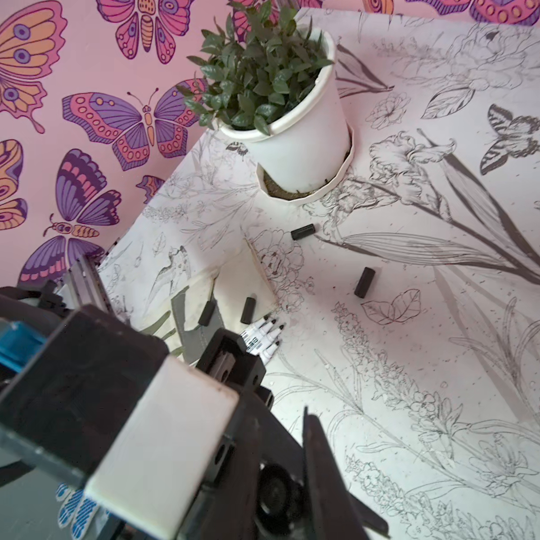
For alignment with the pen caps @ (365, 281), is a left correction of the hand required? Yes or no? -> no
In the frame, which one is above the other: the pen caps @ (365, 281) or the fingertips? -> the pen caps @ (365, 281)
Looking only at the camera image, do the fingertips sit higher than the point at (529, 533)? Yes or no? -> yes
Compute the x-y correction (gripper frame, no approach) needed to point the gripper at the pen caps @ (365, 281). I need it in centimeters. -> right 10.7 centimeters / down 9.5 centimeters
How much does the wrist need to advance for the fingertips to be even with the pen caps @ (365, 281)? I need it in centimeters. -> about 25.2 centimeters
